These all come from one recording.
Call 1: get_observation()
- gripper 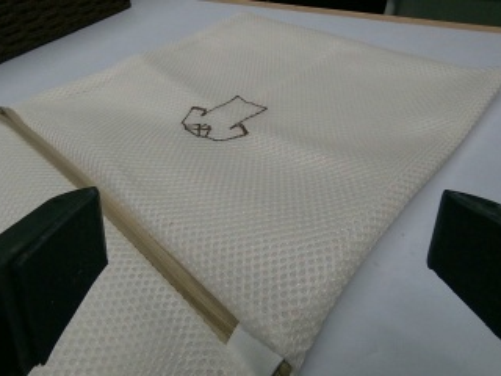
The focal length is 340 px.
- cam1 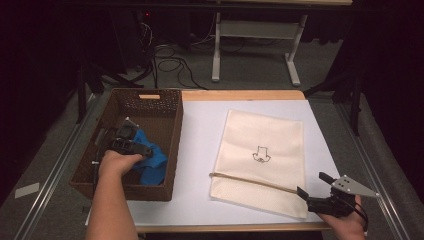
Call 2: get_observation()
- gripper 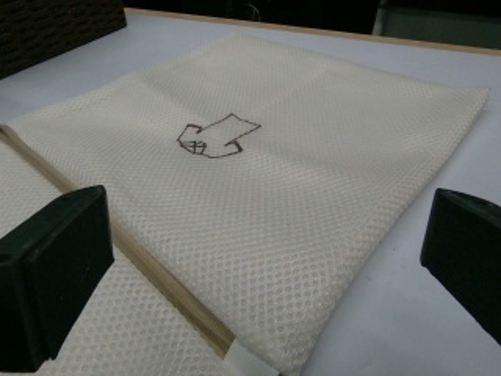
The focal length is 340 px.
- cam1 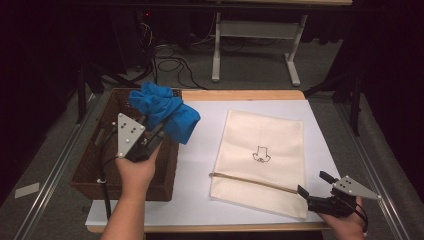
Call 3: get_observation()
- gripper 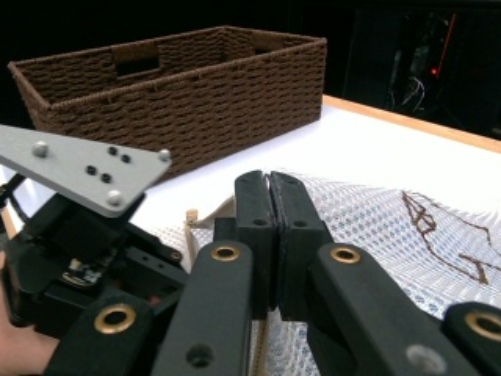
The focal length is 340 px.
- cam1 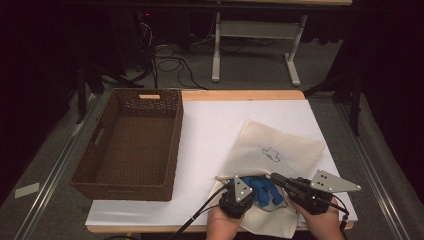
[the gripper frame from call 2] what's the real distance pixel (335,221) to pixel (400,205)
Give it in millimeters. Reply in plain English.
The distance separating pixel (335,221) and pixel (400,205) is roughly 44 mm.
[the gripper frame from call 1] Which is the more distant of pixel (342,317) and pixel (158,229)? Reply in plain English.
Between pixel (342,317) and pixel (158,229), the more distant from the lens is pixel (158,229).
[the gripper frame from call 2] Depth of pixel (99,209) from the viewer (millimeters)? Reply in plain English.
The z-distance from the camera to pixel (99,209) is 87 mm.
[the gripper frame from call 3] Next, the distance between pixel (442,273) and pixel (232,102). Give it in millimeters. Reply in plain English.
In the real scene, pixel (442,273) and pixel (232,102) are separated by 288 mm, point to point.
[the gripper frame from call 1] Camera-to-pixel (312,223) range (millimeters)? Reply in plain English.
Relative to the camera, pixel (312,223) sits at a depth of 188 mm.
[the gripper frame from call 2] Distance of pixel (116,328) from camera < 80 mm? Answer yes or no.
no
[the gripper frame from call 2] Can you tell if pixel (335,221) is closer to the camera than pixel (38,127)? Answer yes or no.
yes
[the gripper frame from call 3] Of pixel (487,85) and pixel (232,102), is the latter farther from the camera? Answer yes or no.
no
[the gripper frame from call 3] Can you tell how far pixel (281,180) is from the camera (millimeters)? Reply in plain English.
In camera coordinates, pixel (281,180) has a depth of 108 mm.
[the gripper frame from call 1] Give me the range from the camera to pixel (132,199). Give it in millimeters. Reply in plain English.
Pixel (132,199) lies at roughly 198 mm from the camera.
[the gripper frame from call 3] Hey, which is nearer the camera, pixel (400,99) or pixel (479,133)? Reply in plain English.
For pixel (400,99) versus pixel (479,133), closer to the camera is pixel (479,133).
